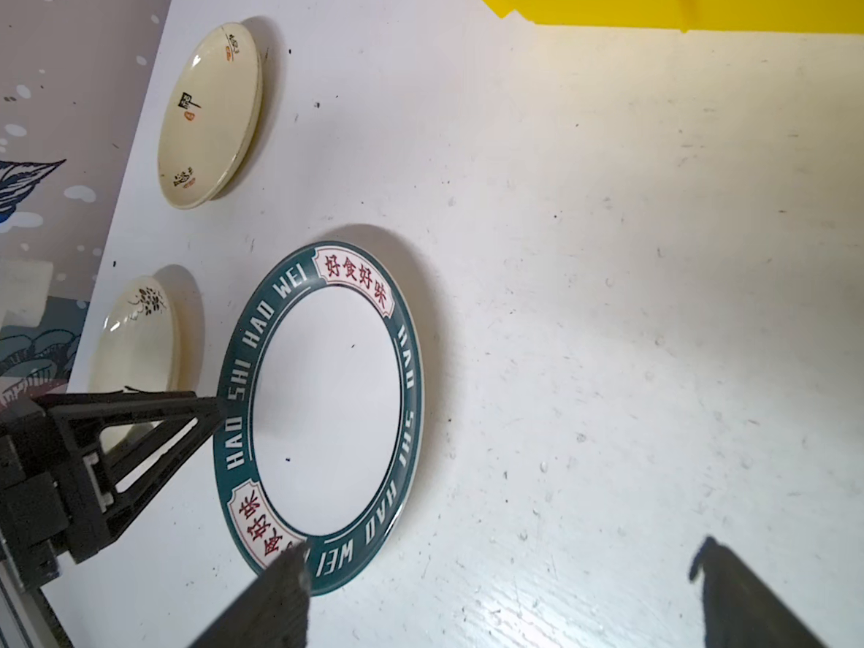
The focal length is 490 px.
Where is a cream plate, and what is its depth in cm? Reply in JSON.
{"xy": [214, 104], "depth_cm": 43.2}
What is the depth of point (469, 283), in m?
0.253
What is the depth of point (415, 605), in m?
0.238
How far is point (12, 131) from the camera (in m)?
0.508
